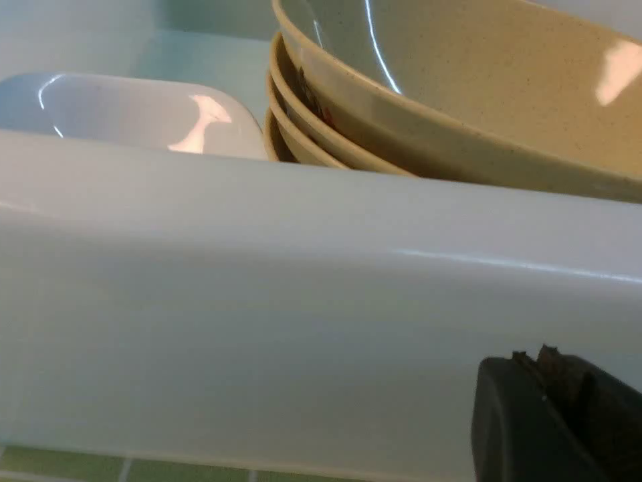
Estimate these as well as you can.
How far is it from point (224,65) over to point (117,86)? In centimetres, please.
approx. 26.8 cm
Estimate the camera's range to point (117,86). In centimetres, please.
approx. 29.2 cm
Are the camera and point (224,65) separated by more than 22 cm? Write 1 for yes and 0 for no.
1
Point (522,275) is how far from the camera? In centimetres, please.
approx. 12.5 cm
